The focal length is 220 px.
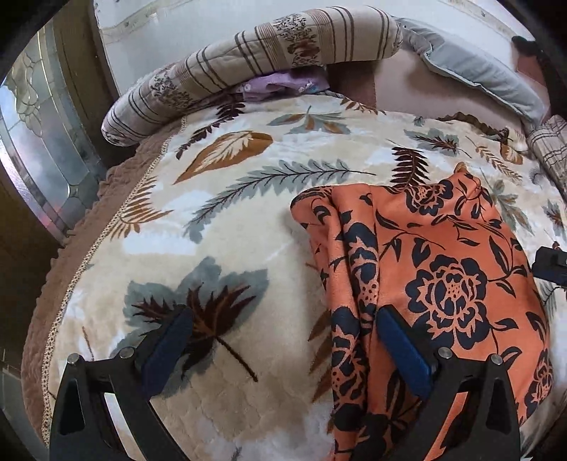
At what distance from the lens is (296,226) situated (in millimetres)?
218

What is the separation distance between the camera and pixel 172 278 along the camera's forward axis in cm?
19.3

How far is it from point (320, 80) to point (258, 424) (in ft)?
1.941

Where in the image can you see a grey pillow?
(478,67)

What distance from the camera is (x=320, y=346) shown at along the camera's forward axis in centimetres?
14.4

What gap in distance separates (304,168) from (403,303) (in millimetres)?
225

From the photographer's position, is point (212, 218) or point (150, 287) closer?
point (150, 287)

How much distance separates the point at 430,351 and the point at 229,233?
20.2 centimetres

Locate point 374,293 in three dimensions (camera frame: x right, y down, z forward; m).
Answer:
(0.049, 0.026, 0.108)

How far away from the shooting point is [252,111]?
0.416 meters

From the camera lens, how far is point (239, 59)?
0.293 m

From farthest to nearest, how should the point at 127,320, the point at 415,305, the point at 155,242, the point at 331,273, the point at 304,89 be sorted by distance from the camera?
the point at 304,89 > the point at 155,242 > the point at 127,320 > the point at 331,273 > the point at 415,305

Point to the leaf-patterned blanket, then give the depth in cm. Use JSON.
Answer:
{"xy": [248, 220], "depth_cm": 22.9}

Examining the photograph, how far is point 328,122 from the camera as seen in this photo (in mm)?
371

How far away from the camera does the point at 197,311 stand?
0.164 meters

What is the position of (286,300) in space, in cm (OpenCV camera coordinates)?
(0.3, 4.5, 16.9)

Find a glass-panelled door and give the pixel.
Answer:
(46, 142)

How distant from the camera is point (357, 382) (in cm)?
9.2

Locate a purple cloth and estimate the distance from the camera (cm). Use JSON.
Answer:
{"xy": [284, 85], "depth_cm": 37.0}

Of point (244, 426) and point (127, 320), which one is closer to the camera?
point (244, 426)

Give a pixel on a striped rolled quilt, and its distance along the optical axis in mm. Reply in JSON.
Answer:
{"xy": [248, 60], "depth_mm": 302}

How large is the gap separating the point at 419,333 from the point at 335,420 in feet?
0.203
